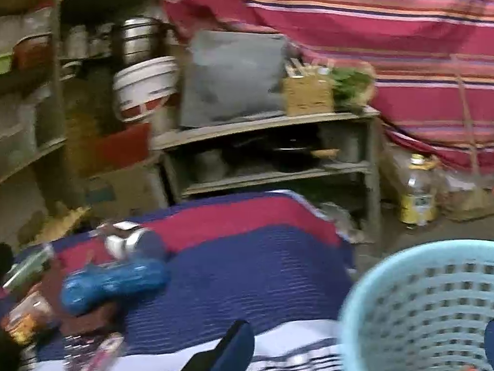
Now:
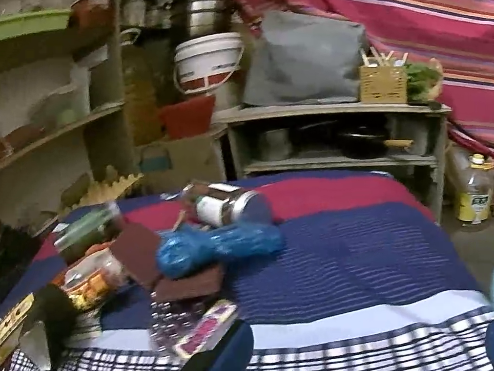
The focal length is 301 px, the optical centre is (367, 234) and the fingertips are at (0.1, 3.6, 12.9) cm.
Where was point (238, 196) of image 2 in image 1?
[133, 234]
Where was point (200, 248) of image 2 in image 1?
[93, 288]
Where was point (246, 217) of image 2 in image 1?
[140, 253]
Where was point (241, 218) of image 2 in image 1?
[135, 254]
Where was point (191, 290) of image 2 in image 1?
[87, 325]
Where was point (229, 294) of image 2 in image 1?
[120, 326]
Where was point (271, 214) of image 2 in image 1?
[164, 247]
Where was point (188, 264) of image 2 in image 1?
[84, 303]
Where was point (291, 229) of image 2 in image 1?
[181, 260]
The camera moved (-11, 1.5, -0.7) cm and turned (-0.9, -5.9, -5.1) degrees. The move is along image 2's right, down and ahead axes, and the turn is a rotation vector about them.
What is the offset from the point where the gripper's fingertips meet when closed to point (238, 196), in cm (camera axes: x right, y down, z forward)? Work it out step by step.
Match in image 1: (133, 234)
Lens distortion: too large to triangulate
Depth by eye ≈ 32.3 cm
Right of the camera ≈ -14.9 cm
Down from the camera ≈ -4.3 cm
Offset = (right, down, depth) - fingertips = (-14.9, -4.3, 32.3) - (0.1, 3.6, 12.9) = (-15.0, -7.9, 19.4) cm
Between the fingers? no
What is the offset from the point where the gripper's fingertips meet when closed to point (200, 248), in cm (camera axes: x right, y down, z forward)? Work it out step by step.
Match in image 1: (93, 288)
Lens distortion: too large to triangulate
Depth by eye ≈ 24.0 cm
Right of the camera ≈ -14.9 cm
Down from the camera ≈ 1.3 cm
Offset = (right, down, depth) - fingertips = (-14.9, 1.3, 24.0) - (0.1, 3.6, 12.9) = (-15.0, -2.3, 11.1) cm
Between the fingers? no
